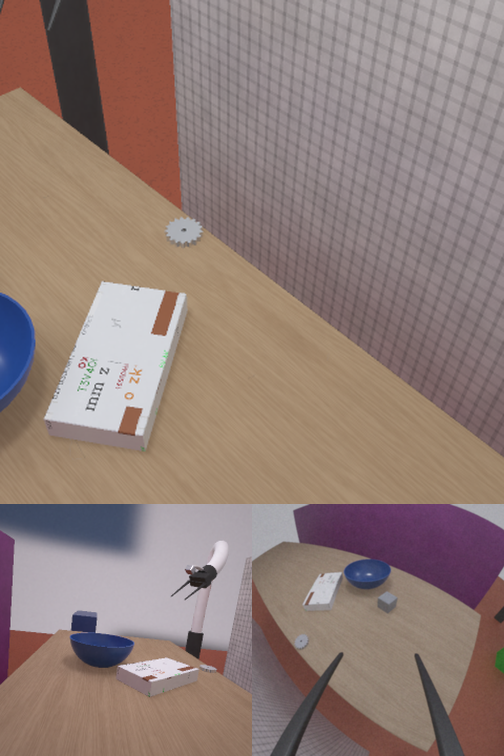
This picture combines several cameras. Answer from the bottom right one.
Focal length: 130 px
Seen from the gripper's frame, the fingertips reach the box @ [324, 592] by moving 207 millimeters left, 43 millimeters up and 311 millimeters forward.
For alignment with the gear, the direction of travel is left.
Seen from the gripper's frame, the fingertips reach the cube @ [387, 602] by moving 1 millimeter right, 4 millimeters up and 273 millimeters forward.
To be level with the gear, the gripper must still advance 179 millimeters.
